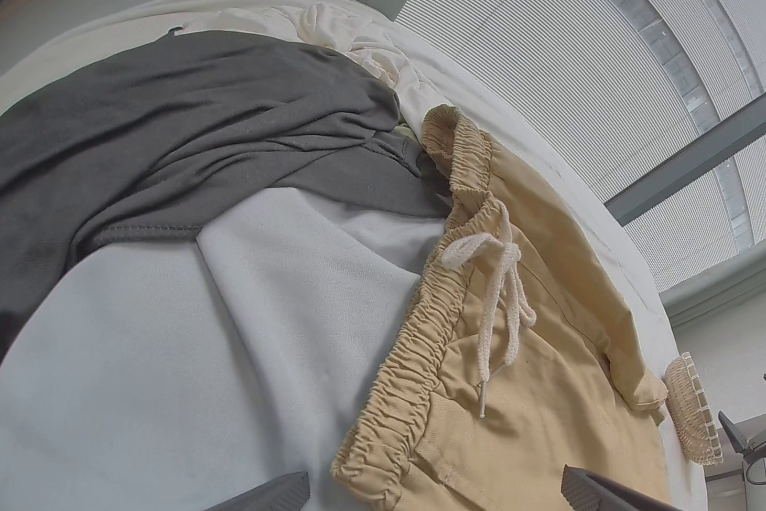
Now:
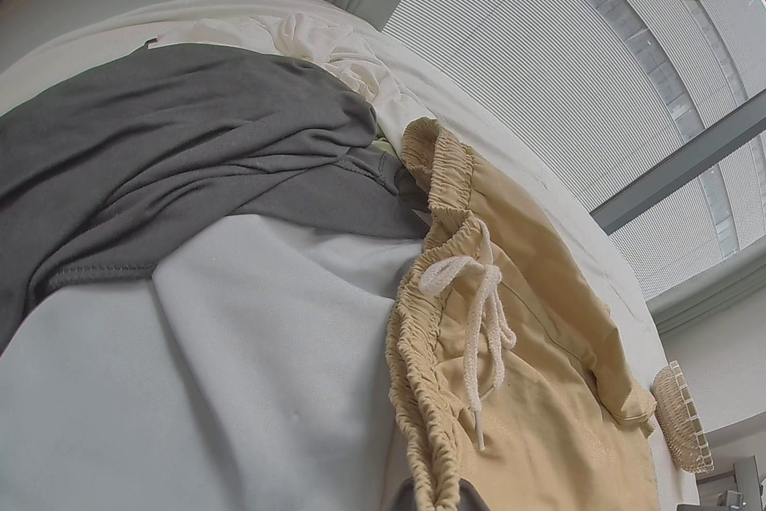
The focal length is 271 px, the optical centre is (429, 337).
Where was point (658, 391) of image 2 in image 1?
[670, 380]
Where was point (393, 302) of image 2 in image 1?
[418, 277]
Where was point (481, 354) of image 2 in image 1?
[497, 330]
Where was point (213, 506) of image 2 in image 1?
[248, 457]
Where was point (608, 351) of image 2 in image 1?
[621, 335]
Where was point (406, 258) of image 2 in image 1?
[430, 236]
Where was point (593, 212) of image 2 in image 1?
[606, 203]
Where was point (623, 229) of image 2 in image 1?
[636, 221]
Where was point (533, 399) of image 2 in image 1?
[549, 376]
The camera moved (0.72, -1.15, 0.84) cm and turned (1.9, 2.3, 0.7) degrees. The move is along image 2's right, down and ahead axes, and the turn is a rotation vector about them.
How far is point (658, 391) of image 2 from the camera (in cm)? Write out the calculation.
Match in image 1: (670, 380)
Lens distortion: too large to triangulate
Estimated depth ≈ 47.2 cm
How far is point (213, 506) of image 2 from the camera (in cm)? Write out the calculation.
Match in image 1: (248, 457)
Lens distortion: too large to triangulate
Estimated depth ≈ 6.7 cm
